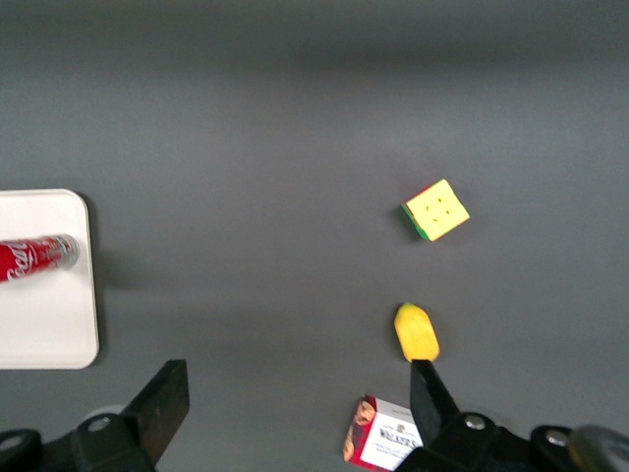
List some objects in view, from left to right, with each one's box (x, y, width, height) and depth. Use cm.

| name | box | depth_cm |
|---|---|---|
| white tray | [0, 190, 98, 179] | 56.4 |
| red soda can | [0, 235, 79, 47] | 45.8 |
| red and white box | [343, 395, 80, 77] | 50.3 |
| yellow toy | [394, 303, 45, 59] | 48.6 |
| yellow cube | [402, 179, 68, 62] | 46.3 |

